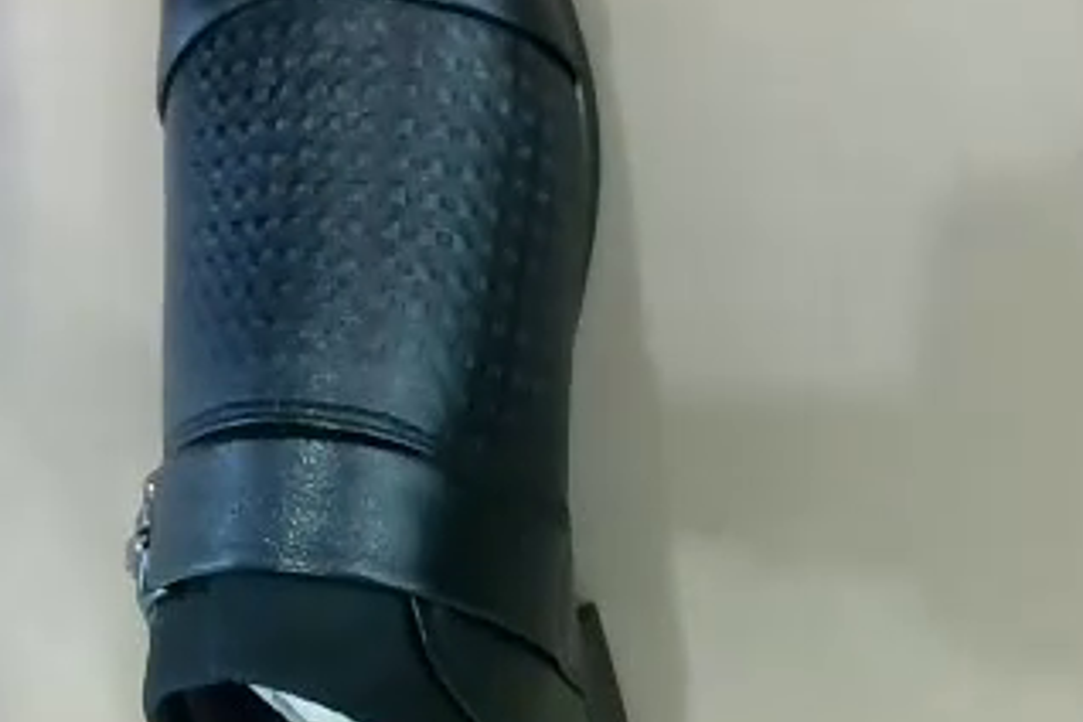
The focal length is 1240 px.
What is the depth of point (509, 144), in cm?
19.9
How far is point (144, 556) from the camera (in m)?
0.206
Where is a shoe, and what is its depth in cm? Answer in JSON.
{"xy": [383, 703], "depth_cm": 18.6}
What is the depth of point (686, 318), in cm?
24.0
